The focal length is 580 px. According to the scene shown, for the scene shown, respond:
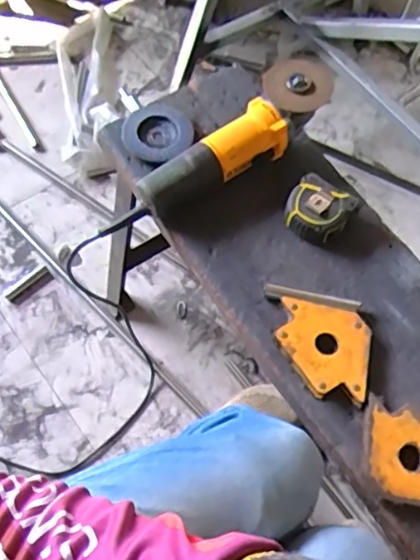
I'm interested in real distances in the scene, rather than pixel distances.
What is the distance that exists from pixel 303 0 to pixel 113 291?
0.658 meters

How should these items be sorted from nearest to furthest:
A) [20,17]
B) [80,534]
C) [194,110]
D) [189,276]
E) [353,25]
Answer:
[80,534] < [194,110] < [353,25] < [189,276] < [20,17]

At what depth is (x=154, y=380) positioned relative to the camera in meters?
1.042

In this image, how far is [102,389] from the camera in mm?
1034

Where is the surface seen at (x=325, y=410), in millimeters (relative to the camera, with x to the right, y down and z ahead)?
(132, 148, 655)

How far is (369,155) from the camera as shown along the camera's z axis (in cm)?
133.5

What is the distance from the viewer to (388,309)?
71.7cm

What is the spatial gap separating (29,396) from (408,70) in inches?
42.82

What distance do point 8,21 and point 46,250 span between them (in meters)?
0.536

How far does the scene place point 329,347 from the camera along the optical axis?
2.212 ft

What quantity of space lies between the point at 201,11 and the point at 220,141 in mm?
419

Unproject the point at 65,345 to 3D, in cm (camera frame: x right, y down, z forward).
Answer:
(-26.7, 12.1, 106.5)

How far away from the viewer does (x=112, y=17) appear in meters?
1.361

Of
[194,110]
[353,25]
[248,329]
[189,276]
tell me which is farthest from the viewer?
[189,276]

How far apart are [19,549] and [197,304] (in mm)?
898

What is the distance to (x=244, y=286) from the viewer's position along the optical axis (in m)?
0.718

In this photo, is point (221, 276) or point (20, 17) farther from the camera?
point (20, 17)

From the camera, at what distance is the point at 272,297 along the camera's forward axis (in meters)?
0.703

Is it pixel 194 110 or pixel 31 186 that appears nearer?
pixel 194 110

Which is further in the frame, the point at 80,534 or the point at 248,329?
the point at 248,329

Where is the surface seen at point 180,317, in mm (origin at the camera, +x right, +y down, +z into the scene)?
(-56, 72, 1109)

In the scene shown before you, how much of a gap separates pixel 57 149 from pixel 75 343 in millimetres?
417

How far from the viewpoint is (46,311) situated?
1.085 m
